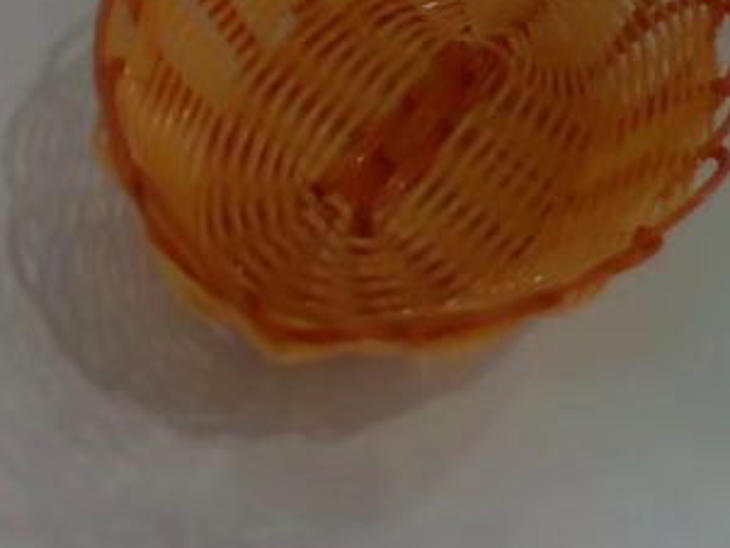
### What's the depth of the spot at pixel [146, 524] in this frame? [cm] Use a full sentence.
The distance from the camera to the spot at pixel [146, 524] is 28.2 cm.

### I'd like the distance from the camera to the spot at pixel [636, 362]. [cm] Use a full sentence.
The camera is separated from the spot at pixel [636, 362] by 33.7 cm.

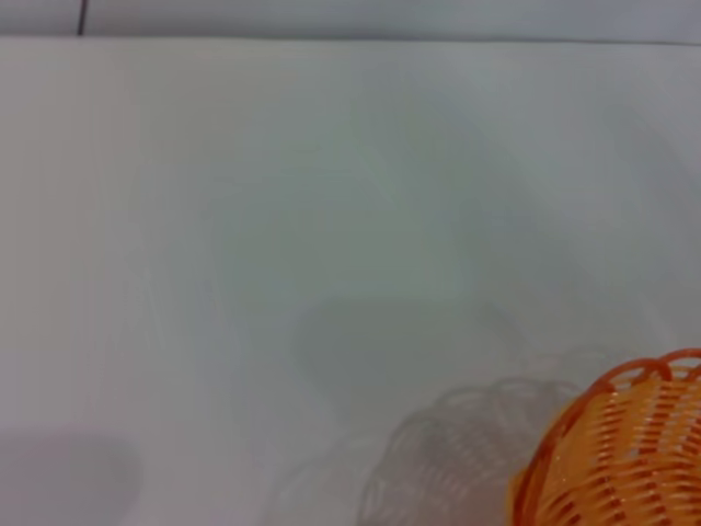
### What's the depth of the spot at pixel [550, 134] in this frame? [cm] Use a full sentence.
The distance from the camera to the spot at pixel [550, 134] is 43.9 cm.

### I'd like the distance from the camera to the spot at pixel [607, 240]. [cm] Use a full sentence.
The camera is separated from the spot at pixel [607, 240] by 40.6 cm.

